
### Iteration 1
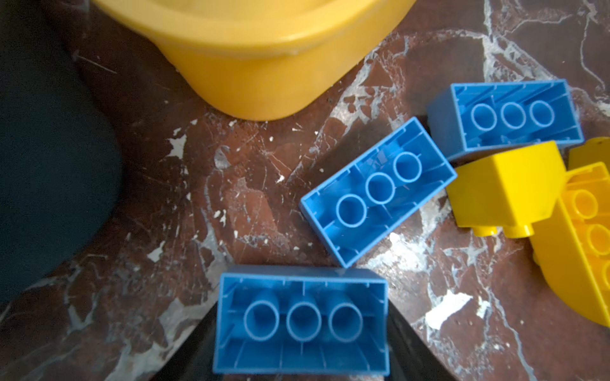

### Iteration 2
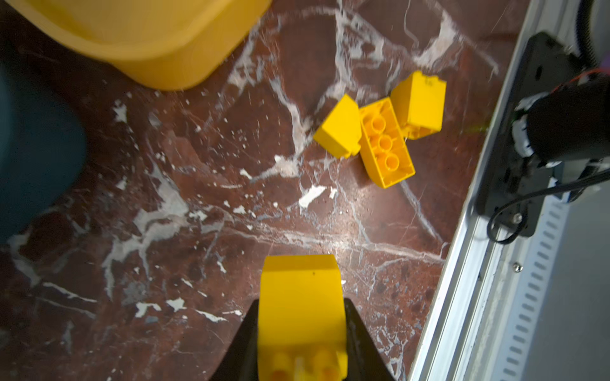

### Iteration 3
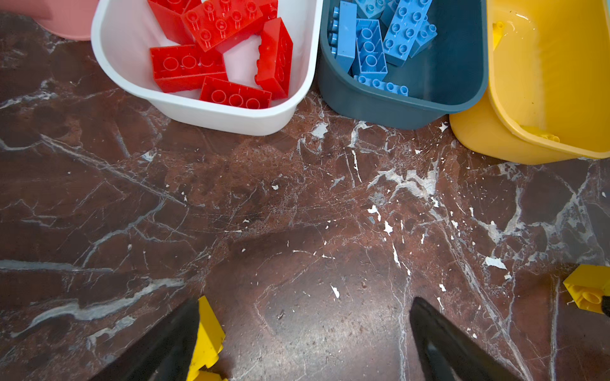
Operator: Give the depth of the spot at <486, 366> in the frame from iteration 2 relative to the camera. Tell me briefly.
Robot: Roughly 8.6 inches.
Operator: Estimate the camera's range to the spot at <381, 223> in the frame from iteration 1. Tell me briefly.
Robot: Roughly 3.9 inches from the viewpoint.
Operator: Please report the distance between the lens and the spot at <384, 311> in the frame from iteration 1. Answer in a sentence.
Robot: The spot at <384, 311> in the frame from iteration 1 sits about 3.2 inches away.
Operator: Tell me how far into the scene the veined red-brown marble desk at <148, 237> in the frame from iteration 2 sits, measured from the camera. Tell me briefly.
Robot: Roughly 6.4 inches from the viewpoint.
